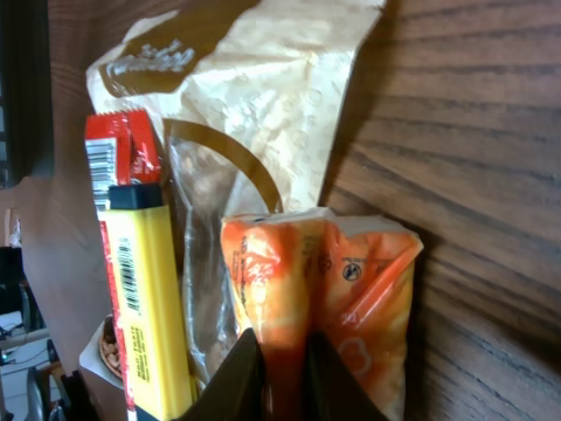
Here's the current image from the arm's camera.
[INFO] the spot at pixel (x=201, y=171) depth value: 12.3 centimeters
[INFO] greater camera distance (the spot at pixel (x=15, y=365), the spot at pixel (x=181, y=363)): the spot at pixel (x=15, y=365)
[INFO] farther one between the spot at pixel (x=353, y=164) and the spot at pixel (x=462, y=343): the spot at pixel (x=353, y=164)
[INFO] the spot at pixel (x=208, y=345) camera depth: 13.5 centimeters
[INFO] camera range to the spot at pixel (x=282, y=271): 8.3 centimeters
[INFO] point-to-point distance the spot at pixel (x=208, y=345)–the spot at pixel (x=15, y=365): 276.4 centimeters
